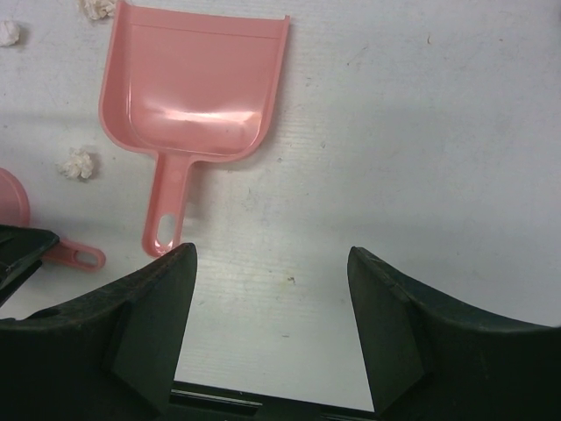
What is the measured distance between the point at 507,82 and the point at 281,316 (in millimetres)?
262

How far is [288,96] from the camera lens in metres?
0.285

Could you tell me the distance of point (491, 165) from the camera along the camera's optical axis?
0.273 meters

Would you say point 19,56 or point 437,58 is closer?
point 437,58

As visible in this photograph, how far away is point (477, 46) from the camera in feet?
0.881

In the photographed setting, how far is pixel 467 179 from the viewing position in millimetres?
275

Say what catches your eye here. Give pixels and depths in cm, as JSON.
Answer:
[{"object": "dustpan", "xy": [193, 82], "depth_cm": 29.2}]

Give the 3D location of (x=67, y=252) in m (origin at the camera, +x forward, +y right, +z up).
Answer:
(0.312, -0.192, -0.039)

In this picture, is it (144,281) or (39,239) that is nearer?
(144,281)

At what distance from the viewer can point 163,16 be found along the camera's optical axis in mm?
291

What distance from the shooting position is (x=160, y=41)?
0.293m

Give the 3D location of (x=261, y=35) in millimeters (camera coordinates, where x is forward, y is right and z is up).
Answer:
(283, -14, 143)

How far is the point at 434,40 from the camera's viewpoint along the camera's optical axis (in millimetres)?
272

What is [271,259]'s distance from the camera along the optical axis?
295mm

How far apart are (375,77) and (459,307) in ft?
0.781

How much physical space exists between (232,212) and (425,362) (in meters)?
0.235

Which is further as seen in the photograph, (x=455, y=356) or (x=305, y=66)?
(x=305, y=66)

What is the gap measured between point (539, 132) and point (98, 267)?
0.387 meters
